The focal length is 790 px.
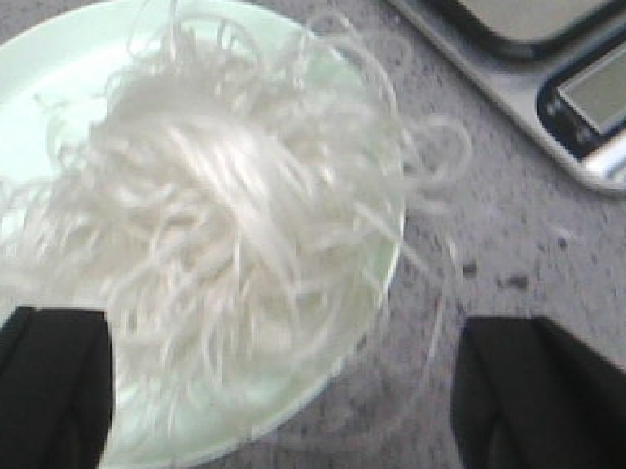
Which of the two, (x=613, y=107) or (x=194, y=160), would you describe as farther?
(x=613, y=107)

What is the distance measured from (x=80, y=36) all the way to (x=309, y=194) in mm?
148

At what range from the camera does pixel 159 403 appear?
226 millimetres

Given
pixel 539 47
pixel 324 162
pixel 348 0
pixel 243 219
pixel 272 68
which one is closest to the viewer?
pixel 243 219

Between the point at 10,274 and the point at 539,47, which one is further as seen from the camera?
the point at 539,47

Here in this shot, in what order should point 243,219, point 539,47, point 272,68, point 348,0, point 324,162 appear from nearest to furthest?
1. point 243,219
2. point 324,162
3. point 539,47
4. point 272,68
5. point 348,0

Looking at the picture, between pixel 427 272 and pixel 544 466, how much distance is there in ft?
0.650

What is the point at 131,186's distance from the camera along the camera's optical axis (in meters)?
0.217

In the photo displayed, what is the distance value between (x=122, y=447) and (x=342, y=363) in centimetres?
6.9

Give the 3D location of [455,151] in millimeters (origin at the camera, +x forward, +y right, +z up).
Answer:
(304, 55, 32)

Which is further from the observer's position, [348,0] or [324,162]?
[348,0]

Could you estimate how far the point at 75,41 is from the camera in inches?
12.50

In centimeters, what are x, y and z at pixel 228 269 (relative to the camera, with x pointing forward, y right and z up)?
(21.6, -2.3, -0.9)

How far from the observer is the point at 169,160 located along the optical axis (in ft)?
0.710

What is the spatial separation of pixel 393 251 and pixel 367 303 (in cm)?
2.3

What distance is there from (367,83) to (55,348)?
0.237 metres

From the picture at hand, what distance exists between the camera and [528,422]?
0.091 meters

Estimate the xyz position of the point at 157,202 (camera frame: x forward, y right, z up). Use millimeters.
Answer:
(216, -43, 9)

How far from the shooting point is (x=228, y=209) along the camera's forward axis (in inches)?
8.44

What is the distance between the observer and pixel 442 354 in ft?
0.884

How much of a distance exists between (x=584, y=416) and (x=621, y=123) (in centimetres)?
21.5

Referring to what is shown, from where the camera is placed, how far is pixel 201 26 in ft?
1.043

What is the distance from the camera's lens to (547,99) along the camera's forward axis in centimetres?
28.7
